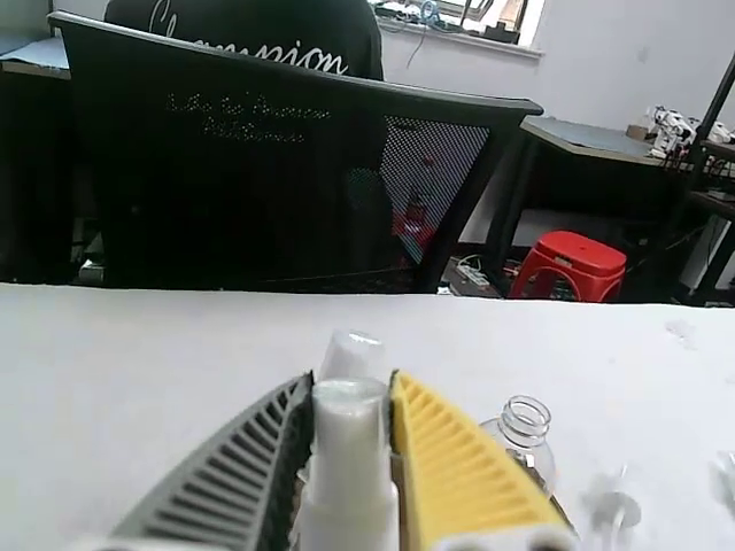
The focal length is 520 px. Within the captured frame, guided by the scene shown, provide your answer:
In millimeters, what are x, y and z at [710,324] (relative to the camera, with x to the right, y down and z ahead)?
(364, 49, 553)

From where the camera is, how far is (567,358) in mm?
466

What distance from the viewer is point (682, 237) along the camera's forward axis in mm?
2062

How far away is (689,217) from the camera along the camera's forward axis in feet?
6.69

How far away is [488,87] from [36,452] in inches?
86.37

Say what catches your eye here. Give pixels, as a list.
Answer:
- open bottle (525,431)
- capped bottle (347,460)

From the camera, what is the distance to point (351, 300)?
0.52m

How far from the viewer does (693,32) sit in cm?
221.3

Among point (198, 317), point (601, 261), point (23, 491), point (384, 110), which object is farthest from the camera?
point (601, 261)

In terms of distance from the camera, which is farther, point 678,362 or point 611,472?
point 678,362

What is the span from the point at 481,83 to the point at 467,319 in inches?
74.86

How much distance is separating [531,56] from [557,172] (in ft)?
1.61

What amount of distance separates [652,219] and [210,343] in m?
2.43

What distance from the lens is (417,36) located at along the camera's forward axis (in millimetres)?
2053

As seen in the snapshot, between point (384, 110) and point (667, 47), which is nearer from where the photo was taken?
point (384, 110)

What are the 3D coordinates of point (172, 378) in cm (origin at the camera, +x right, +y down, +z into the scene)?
(-14.3, 7.3, 38.2)

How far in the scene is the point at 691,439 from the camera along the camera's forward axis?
0.40 metres

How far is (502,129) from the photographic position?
0.66 meters
